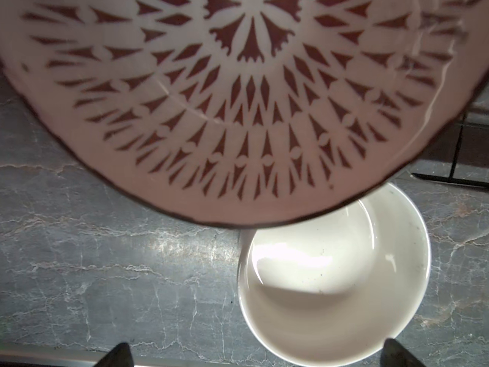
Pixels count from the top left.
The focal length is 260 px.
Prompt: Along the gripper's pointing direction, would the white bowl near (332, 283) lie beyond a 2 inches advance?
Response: yes

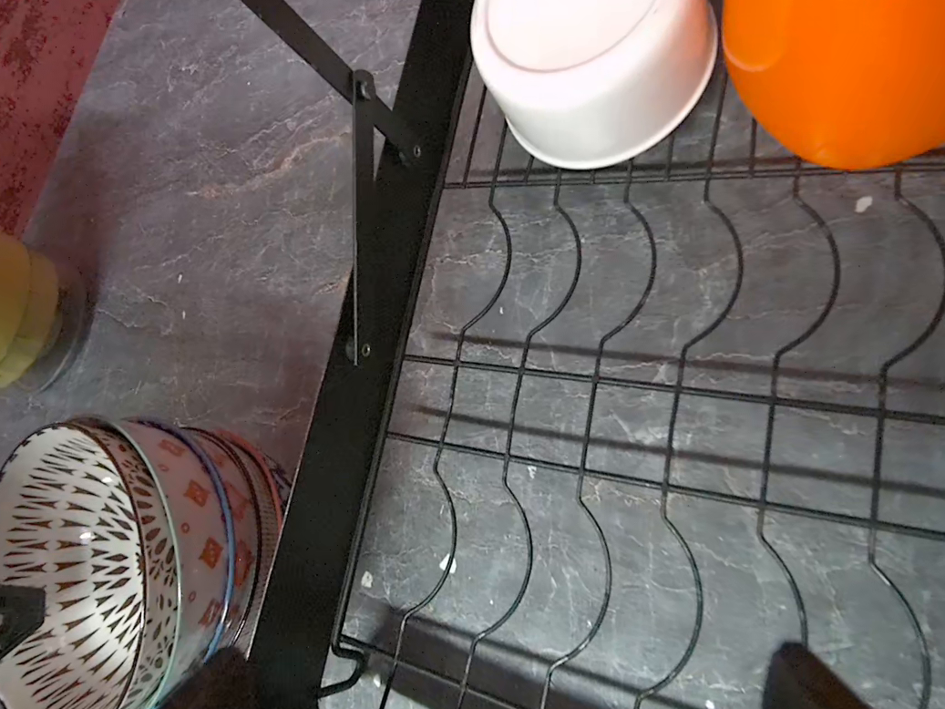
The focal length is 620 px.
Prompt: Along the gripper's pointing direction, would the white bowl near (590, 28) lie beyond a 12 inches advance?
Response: no

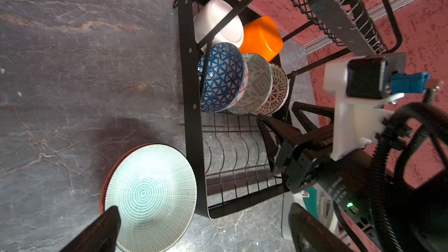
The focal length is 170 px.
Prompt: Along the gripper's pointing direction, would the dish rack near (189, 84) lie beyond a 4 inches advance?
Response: yes

